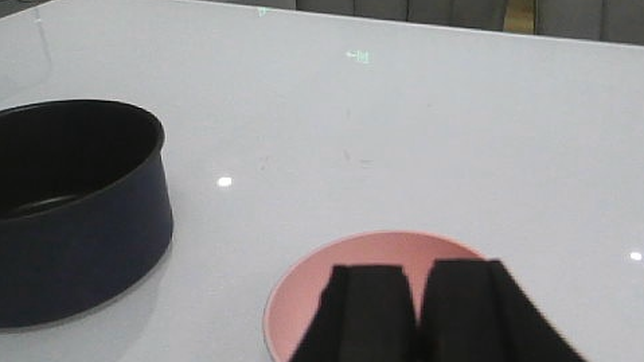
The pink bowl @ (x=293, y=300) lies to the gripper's left.
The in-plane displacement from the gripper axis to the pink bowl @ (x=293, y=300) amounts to 6.6 cm left and 15.0 cm down.
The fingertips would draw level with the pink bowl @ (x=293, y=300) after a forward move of 21.9 cm.
